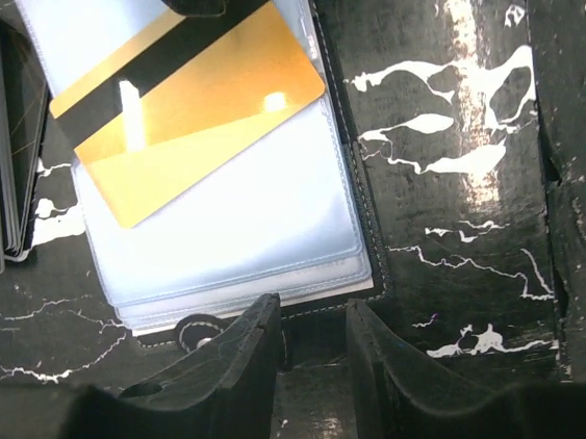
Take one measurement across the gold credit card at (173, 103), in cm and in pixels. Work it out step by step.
Real span ≈ 8.4 cm
Edge pixels: (86, 164), (285, 25)
Apparent span = sqrt((285 - 86)^2 + (164 - 25)^2) = 243 px
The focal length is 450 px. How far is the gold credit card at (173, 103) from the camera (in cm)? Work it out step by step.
Depth = focal length * real span / apparent span = 450 * 8.4 / 243 = 15.6 cm
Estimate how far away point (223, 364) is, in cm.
8.7
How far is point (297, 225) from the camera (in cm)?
15.3
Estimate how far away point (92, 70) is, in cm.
15.5
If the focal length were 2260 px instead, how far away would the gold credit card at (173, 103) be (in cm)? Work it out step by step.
Depth = focal length * real span / apparent span = 2260 * 8.4 / 243 = 78.1 cm
